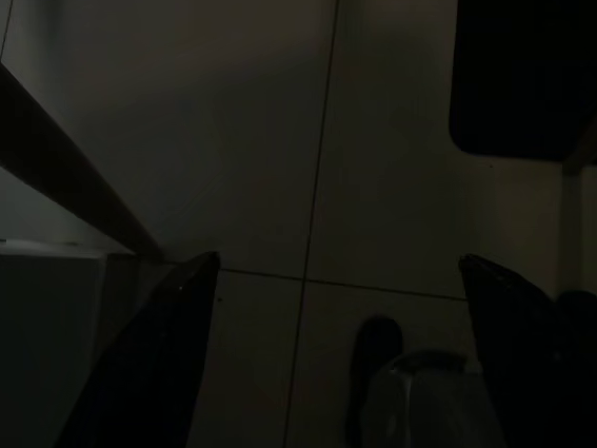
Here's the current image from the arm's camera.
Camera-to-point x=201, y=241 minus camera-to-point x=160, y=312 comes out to 565 mm.
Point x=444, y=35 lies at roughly 650 mm from the camera.
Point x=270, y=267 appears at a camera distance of 632 mm.
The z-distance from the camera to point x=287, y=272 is 629 mm.
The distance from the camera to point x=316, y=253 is 629 mm.
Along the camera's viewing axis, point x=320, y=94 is 657 mm out.
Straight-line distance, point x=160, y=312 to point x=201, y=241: 578 mm.
